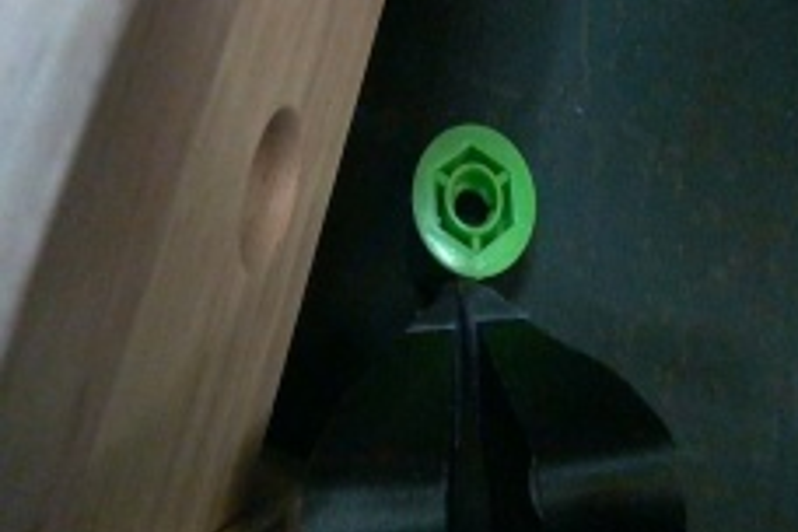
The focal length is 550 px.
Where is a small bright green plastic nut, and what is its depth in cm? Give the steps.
Pixel: (474, 190)
Endpoints: (414, 203), (533, 203)
Size in pixels = 533 - 414 = 119 px
True size: about 3.3 cm
Depth = focal length * true size / size in pixels = 550 * 3.3 / 119 = 15.3 cm
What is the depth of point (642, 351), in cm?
16.0
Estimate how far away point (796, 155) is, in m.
0.170
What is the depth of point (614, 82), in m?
0.174
